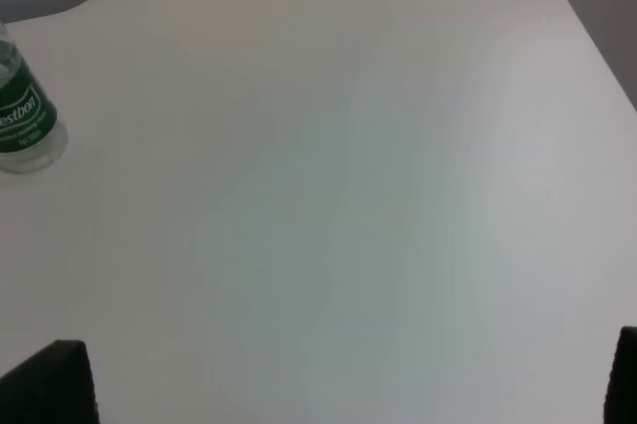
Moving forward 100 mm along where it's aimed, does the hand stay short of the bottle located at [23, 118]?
Yes.
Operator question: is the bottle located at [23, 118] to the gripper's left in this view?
Yes.
